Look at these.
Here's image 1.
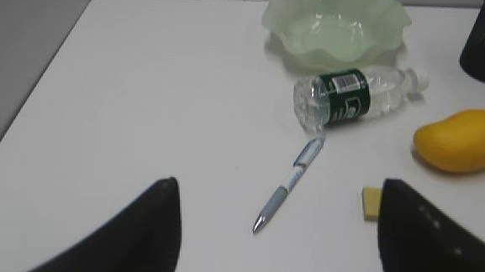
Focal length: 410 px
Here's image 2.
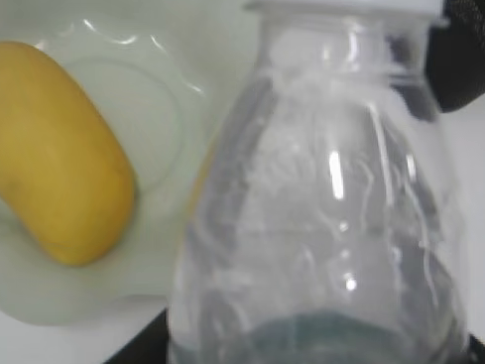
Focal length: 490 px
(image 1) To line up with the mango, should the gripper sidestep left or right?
Right.
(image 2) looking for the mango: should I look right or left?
Left.
